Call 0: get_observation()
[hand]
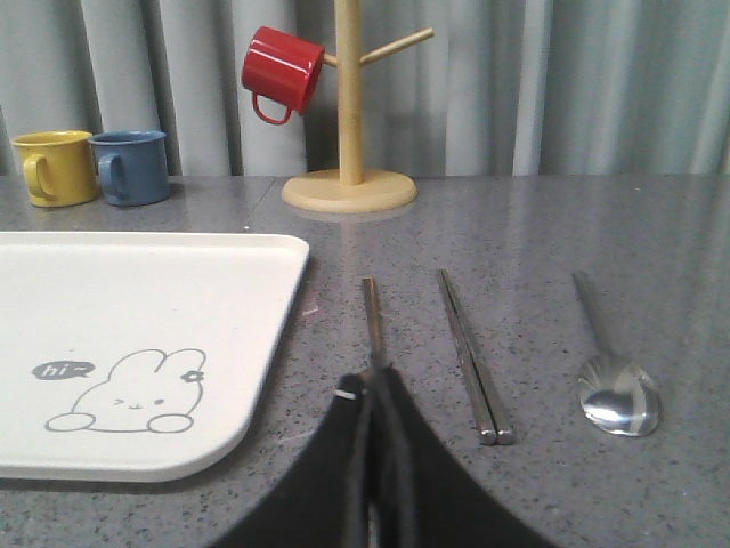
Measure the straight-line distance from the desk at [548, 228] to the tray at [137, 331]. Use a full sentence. The desk at [548, 228] and the tray at [137, 331] sit about 35.8 cm from each other.
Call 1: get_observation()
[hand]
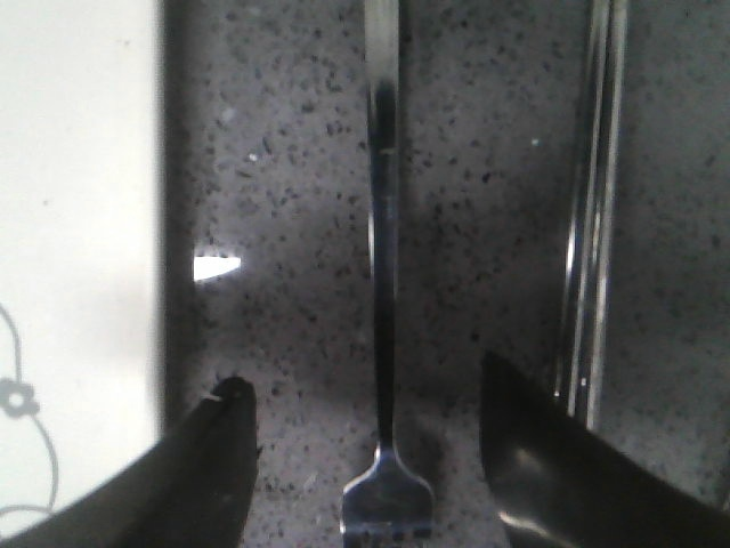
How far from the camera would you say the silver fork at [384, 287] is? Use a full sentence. Relative to the camera, the silver fork at [384, 287] sits at a depth of 14.7 cm.
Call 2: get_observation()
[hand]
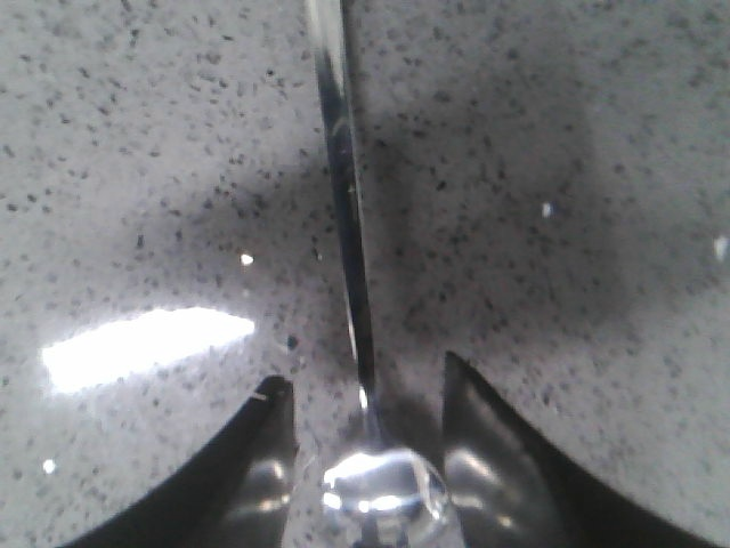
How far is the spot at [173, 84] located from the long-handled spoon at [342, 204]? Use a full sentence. The spot at [173, 84] and the long-handled spoon at [342, 204] are 4.8 cm apart.
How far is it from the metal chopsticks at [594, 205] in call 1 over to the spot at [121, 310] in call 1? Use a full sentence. A straight line from the metal chopsticks at [594, 205] in call 1 to the spot at [121, 310] in call 1 would be 12.4 cm long.
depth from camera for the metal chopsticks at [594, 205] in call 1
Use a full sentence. From where the picture was taken, the metal chopsticks at [594, 205] in call 1 is about 14.5 cm away.
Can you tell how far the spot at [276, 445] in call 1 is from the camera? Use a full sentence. The spot at [276, 445] in call 1 is at a depth of 15.4 cm.
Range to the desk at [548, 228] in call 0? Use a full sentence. The desk at [548, 228] in call 0 appears at a camera distance of 51.3 cm.
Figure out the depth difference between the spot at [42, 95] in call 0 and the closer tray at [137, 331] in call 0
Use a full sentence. The difference in camera distance, the spot at [42, 95] in call 0 minus the tray at [137, 331] in call 0, is 34.5 cm.
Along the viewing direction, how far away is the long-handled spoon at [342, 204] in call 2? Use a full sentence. The distance between the camera and the long-handled spoon at [342, 204] in call 2 comes out to 13.9 cm.
